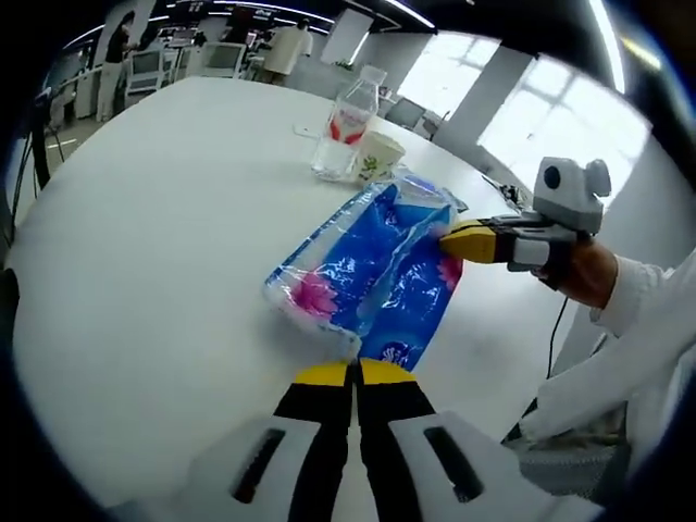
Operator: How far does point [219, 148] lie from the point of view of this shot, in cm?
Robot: I'd say 26.8 cm.
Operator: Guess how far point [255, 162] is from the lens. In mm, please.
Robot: About 278 mm.
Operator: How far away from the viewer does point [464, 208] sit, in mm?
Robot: Somewhere near 465 mm.
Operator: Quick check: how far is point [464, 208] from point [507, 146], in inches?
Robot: Straight line: 97.6 in.
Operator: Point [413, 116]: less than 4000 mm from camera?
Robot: Yes.
